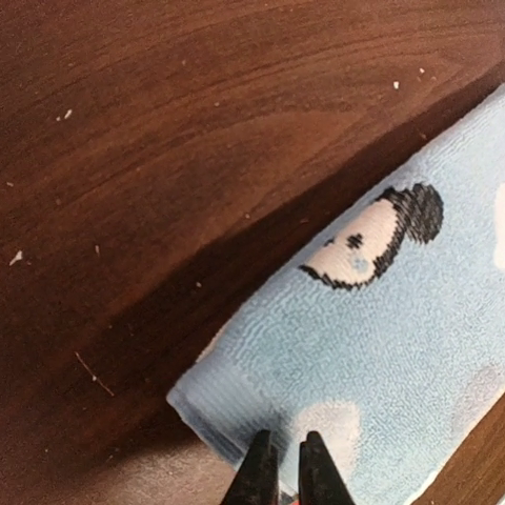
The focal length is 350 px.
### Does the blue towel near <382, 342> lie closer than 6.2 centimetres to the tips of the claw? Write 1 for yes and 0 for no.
1

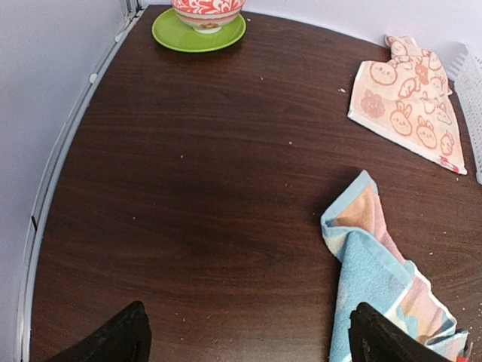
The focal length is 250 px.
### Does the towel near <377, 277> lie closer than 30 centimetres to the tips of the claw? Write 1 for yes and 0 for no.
1

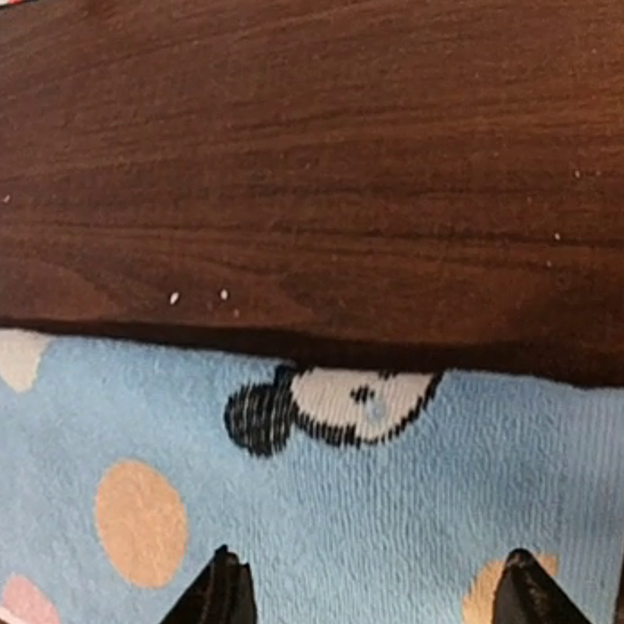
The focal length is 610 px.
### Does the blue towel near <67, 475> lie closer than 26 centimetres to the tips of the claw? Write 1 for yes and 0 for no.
1

